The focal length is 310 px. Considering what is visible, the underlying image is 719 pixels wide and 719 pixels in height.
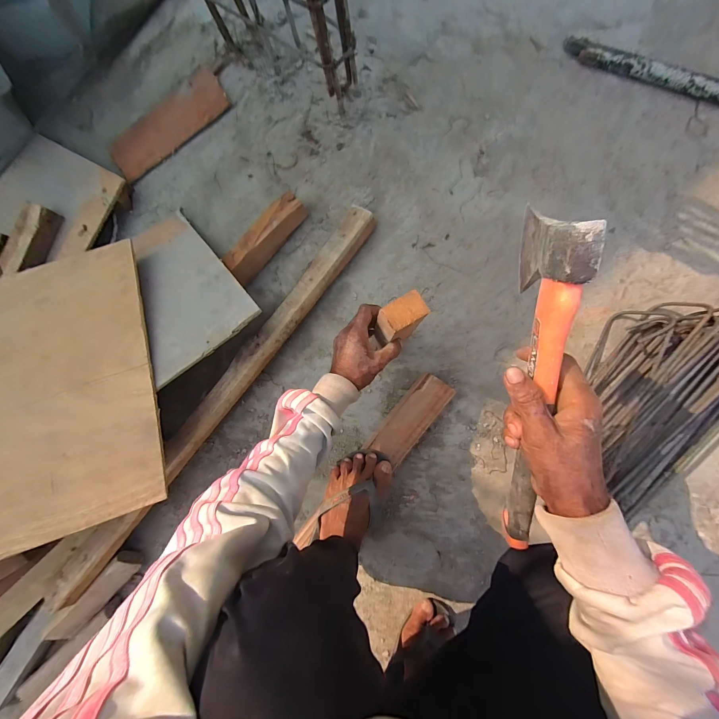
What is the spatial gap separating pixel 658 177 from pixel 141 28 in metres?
1.269

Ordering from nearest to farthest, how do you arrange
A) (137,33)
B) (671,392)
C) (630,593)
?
(630,593) → (671,392) → (137,33)

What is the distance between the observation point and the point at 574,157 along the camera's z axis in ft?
2.093

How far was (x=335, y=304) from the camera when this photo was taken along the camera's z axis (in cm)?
66.4

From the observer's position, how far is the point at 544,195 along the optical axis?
0.641 meters

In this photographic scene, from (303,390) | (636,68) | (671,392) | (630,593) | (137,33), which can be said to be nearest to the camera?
(630,593)

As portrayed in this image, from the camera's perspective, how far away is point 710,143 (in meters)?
0.613

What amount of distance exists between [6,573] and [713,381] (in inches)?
53.44

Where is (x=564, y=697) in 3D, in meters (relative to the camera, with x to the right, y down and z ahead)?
(0.197, 0.325, 0.294)

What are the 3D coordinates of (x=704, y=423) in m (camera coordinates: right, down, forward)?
(0.618, 0.114, 0.547)

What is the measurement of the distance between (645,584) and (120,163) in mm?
1139

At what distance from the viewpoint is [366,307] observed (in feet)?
1.502

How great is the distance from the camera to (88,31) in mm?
774

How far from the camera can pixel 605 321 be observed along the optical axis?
23.82 inches

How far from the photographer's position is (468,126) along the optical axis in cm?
65.9

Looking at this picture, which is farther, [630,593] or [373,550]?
[373,550]

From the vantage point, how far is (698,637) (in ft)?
0.790

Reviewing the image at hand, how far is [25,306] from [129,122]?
20.43 inches

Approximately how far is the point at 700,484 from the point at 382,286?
71.5cm

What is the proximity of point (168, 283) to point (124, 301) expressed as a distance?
9.0 centimetres

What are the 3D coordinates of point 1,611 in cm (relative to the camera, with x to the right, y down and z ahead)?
(-72.9, 51.3, 62.3)

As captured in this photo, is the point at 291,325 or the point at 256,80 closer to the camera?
the point at 291,325

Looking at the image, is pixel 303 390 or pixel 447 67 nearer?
pixel 303 390
